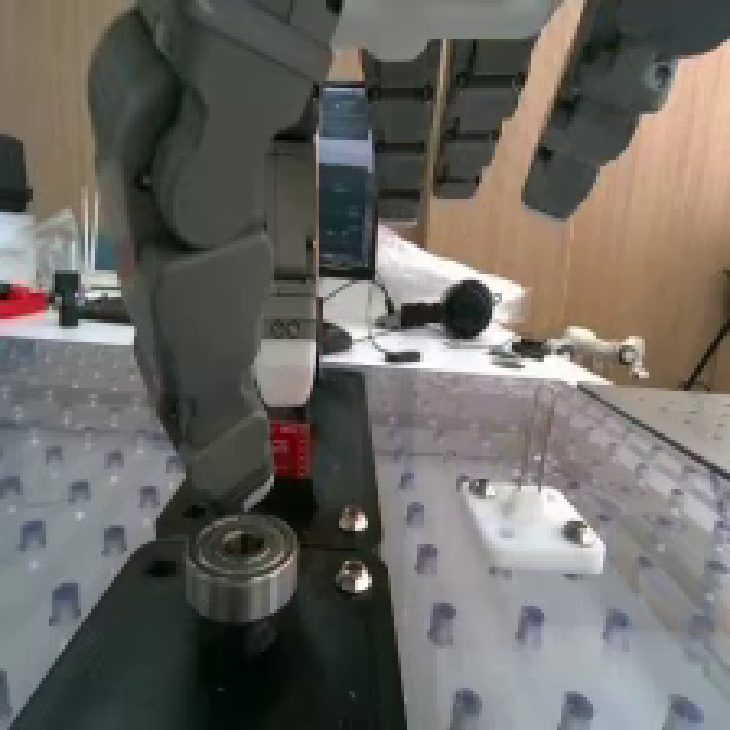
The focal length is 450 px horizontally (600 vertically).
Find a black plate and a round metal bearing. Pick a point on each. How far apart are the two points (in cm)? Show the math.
Black plate: pixel (311, 653), depth: about 9.5 cm
Round metal bearing: pixel (242, 568), depth: about 9.0 cm
Difference across the image: about 2.0 cm
Depth difference = 9.5 - 9.0 = 0.5 cm
Straight-line distance = sqrt(difference across the image^2 + depth difference^2) = sqrt(2.0^2 + 0.5^2) = 2.1 cm
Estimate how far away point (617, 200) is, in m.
2.611
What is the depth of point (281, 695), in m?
0.085
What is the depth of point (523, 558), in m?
0.140
